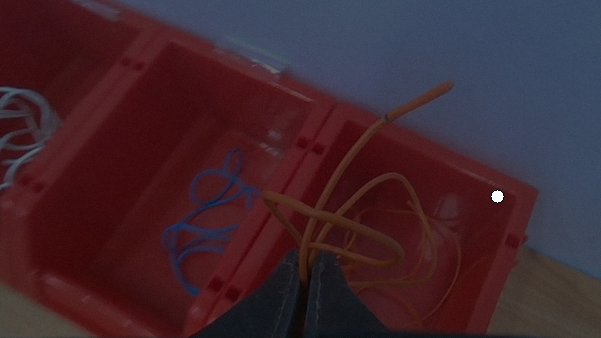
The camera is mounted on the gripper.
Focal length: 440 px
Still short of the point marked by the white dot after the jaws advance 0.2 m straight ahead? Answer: no
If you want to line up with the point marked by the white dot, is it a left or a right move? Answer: right
